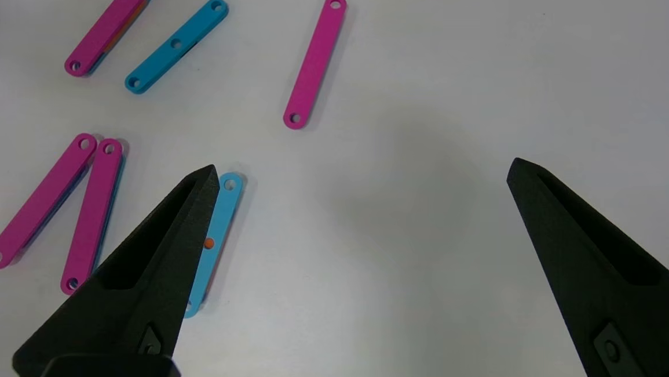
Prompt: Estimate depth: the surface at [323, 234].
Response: It's 12.3 inches away.

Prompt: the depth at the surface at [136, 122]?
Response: That's 13.1 inches.

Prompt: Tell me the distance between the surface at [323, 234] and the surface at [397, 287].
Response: Approximately 2.9 inches.

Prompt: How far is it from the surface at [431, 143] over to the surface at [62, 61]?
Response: Around 13.5 inches.

